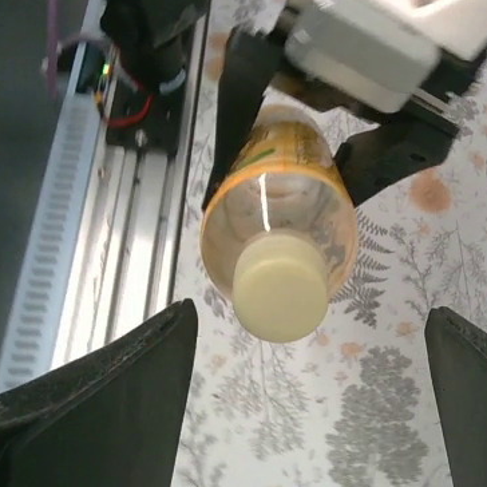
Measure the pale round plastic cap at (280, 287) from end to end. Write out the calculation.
Physical size ≈ 3.3 cm
Opposite edges: (280, 233), (280, 341)
Size in the image = 341 − 233 = 108 px
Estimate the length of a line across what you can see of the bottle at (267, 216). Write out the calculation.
Physical size ≈ 5.8 cm
Opposite edges: (218, 189), (352, 264)
Size in the image = √((352 − 218)² + (264 − 189)²) = 154 px
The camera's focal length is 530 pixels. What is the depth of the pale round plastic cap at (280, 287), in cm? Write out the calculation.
Distance from the camera = focal length × physical size / size in the image = 530 × 3.3 / 108 = 16.2 cm
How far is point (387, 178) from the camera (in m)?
0.251
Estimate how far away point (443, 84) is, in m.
0.167
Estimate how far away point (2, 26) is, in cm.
56.2
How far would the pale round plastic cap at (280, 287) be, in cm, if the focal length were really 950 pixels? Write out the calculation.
Distance from the camera = focal length × physical size / size in the image = 950 × 3.3 / 108 = 29.0 cm
